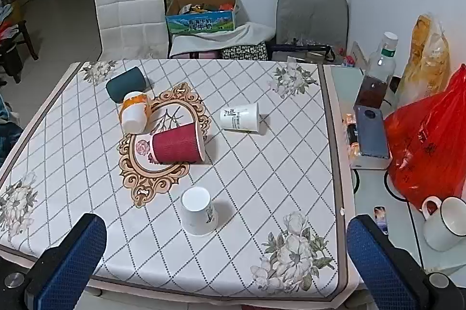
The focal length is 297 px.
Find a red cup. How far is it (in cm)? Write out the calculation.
Location: (178, 145)
Edge pixels: (172, 128), (179, 162)
Size in pixels = √((179 − 172)² + (162 − 128)²) = 35 px
True size ≈ 7.5 cm
Depth = focal length × true size / size in pixels = 297 × 7.5 / 35 = 63.6 cm
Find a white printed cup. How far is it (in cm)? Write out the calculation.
Location: (239, 117)
Edge pixels: (219, 117), (259, 117)
Size in pixels = 259 − 219 = 40 px
True size ≈ 9.4 cm
Depth = focal length × true size / size in pixels = 297 × 9.4 / 40 = 69.8 cm
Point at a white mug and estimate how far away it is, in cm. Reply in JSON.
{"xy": [446, 223], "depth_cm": 45.8}
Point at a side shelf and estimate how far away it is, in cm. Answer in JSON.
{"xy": [396, 214], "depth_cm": 55.2}
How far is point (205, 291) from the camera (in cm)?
48.7
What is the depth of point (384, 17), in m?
0.985
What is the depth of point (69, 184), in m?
0.619
